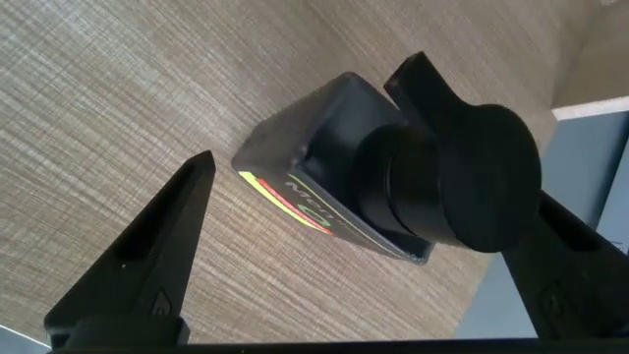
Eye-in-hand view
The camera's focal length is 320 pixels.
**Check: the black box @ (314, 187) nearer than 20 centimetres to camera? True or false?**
True

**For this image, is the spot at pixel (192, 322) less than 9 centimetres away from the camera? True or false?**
False

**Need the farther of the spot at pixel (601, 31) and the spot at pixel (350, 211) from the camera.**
The spot at pixel (601, 31)

